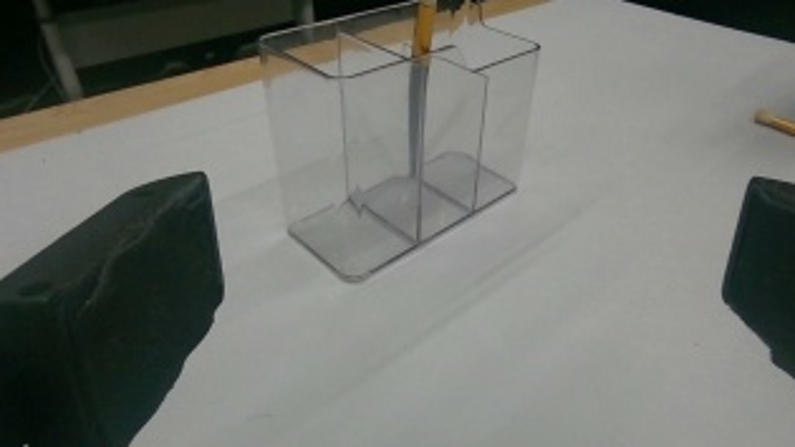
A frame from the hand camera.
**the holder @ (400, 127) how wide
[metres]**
Approx. 0.131 m.

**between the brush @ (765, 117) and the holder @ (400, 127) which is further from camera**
The brush.

